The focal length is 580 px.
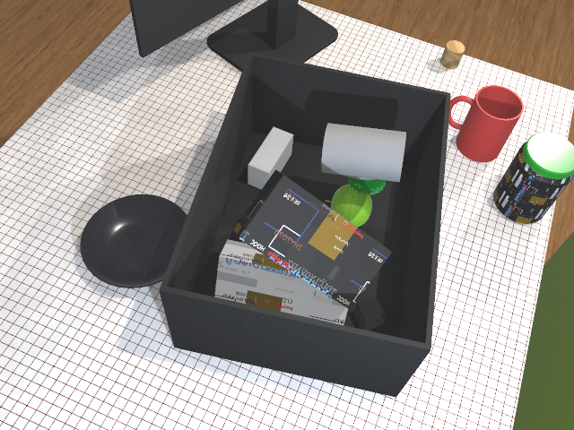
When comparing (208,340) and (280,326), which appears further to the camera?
(208,340)

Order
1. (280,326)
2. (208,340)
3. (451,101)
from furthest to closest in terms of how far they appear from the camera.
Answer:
1. (451,101)
2. (208,340)
3. (280,326)

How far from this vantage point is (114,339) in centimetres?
78.0

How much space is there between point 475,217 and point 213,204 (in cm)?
42.3

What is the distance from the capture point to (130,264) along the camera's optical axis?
2.752 ft

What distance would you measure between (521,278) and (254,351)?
426 mm

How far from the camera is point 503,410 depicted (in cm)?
75.7

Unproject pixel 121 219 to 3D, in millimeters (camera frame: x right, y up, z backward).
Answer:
(-245, -7, -871)

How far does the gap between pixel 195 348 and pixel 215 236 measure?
0.582 feet

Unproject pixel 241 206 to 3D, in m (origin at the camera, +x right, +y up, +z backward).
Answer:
(-0.070, 0.013, -0.908)

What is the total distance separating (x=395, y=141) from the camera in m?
0.761

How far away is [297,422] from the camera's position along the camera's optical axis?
0.734m

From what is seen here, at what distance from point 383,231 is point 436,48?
462 millimetres

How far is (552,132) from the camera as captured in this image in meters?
1.045

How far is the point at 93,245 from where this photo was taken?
83.7 cm

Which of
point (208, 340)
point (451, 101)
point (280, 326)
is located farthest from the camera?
point (451, 101)

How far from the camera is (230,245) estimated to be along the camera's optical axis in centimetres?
76.4

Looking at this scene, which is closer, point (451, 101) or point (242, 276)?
point (242, 276)

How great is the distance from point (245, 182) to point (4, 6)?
1863 millimetres

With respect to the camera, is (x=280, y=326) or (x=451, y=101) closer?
(x=280, y=326)

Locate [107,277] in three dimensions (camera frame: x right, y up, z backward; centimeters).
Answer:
(-24.7, -8.6, -80.8)

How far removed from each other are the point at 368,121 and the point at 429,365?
0.381 meters

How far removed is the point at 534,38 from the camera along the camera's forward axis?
2.410 meters
